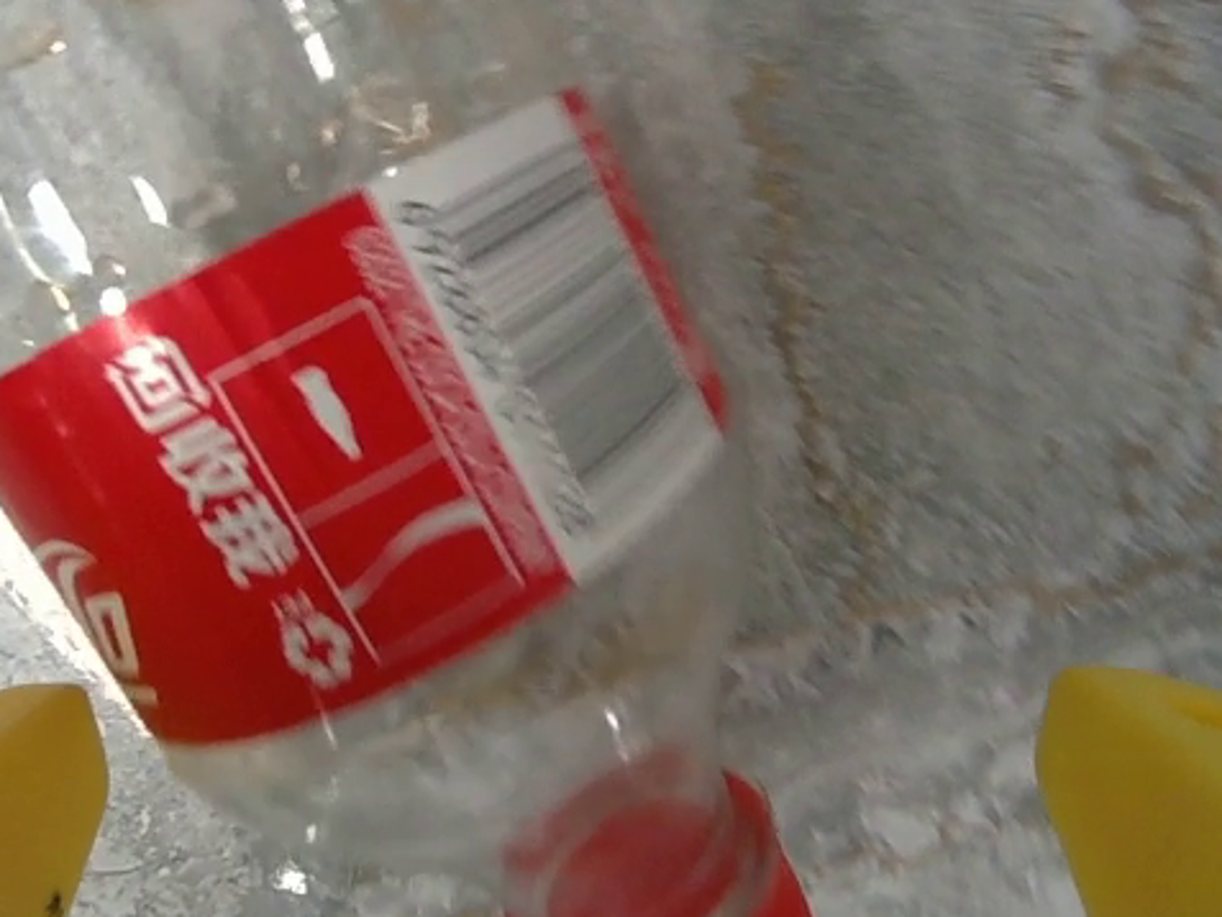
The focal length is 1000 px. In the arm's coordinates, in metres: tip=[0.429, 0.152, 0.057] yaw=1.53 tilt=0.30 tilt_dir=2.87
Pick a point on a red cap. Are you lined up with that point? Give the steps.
Red cap: pixel (646, 882)
Spot straight below the gripper: (547, 567)
Offset right in the image ≈ 0.008 m
Offset up in the image ≈ -0.019 m
Image right, in the arm's axes = (cos(yaw), sin(yaw)) = (cos(1.53), sin(1.53)) = (0.041, 0.999)
Image up, in the arm's axes = (-sin(yaw), cos(yaw)) = (-0.999, 0.041)
Move = offset right * image right + offset up * image up = 0.008 * (0.041, 0.999) + (-0.019) * (-0.999, 0.041) = (0.019, 0.007) m
New position = tip + move = (0.429, 0.152) + (0.019, 0.007) = (0.448, 0.159) m
Length of the move = sqrt(0.019^2 + 0.007^2) = 0.02025 m
Lined up (within 0.02 m)? 0.02025 >= 0.02, so no
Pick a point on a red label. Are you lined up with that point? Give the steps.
Red label: pixel (324, 470)
Spot straight below the gripper: (547, 567)
Offset right in the image ≈ -0.017 m
Offset up in the image ≈ 0.031 m
Image right, in the arm's axes = (cos(yaw), sin(yaw)) = (cos(1.53), sin(1.53)) = (0.041, 0.999)
Image up, in the arm's axes = (-sin(yaw), cos(yaw)) = (-0.999, 0.041)
Move = offset right * image right + offset up * image up = -0.017 * (0.041, 0.999) + 0.031 * (-0.999, 0.041) = (-0.032, -0.016) m
New position = tip + move = (0.429, 0.152) + (-0.032, -0.016) = (0.397, 0.136) m
Length of the move = sqrt((-0.032)^2 + (-0.016)^2) = 0.036 m
Lined up (within 0.02 m)? 0.036 >= 0.02, so no
